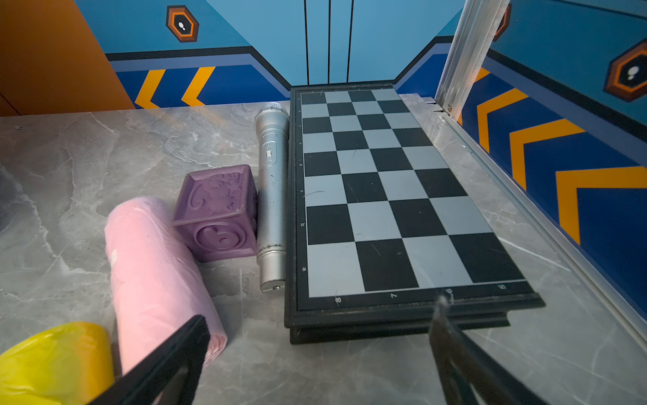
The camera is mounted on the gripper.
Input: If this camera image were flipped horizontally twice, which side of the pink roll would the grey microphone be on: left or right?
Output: right
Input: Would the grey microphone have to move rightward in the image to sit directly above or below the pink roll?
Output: no
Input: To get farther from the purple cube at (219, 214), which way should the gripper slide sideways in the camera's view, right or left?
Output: right
